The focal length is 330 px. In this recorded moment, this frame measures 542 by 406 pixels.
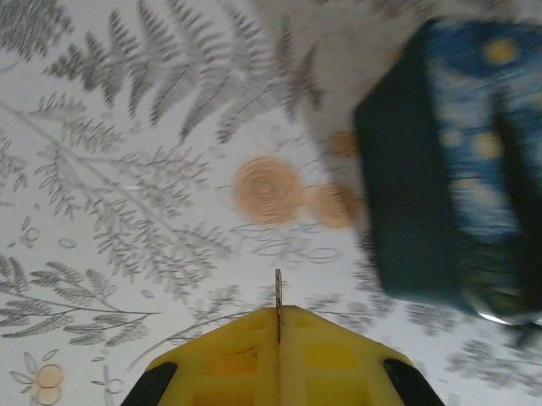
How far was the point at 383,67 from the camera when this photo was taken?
0.224 m

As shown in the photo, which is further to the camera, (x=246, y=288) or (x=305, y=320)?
(x=246, y=288)

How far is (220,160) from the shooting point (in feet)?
0.618

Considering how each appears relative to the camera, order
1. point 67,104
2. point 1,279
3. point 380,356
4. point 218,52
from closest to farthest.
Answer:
point 380,356 → point 1,279 → point 67,104 → point 218,52

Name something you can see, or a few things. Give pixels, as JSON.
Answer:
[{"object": "key", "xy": [279, 288]}]

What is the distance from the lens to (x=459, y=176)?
12.9cm

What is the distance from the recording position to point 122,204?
17.3cm

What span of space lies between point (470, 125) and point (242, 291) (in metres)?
0.132

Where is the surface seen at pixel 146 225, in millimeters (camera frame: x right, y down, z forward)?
(-67, 12, 173)

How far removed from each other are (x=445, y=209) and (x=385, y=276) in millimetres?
66

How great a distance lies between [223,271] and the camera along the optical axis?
0.579 ft

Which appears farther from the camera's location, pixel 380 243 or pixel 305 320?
pixel 380 243

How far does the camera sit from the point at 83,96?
18.1 centimetres

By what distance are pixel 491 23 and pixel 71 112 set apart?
213 mm

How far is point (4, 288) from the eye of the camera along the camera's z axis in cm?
15.5

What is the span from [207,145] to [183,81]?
42 mm

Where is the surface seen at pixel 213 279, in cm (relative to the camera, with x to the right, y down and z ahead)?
(-3.2, 4.0, 17.5)

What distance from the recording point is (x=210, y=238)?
0.586ft
